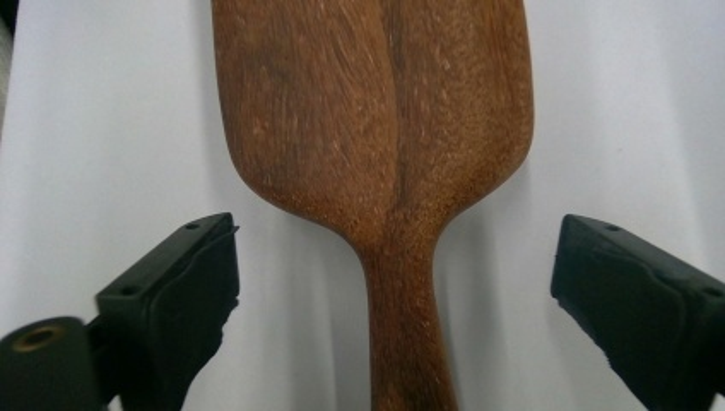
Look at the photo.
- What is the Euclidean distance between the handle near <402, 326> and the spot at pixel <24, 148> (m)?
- 0.143 meters
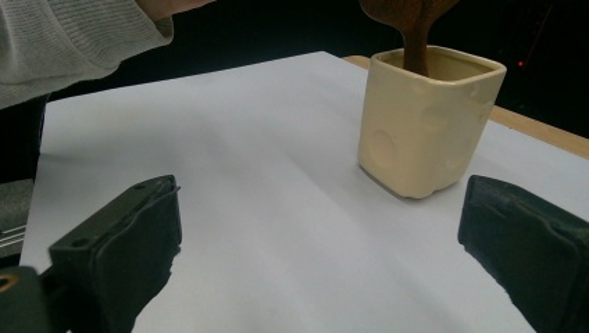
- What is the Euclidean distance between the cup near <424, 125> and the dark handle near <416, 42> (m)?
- 0.069 meters
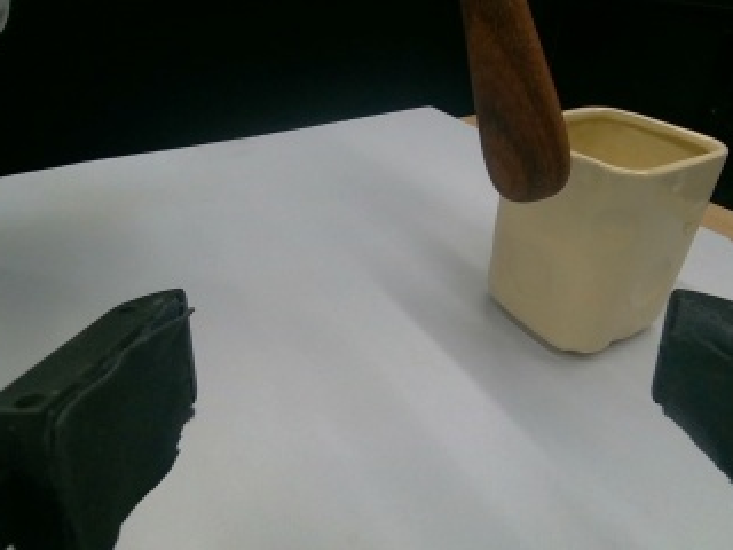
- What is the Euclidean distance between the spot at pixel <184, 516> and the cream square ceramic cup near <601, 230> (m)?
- 0.213 meters
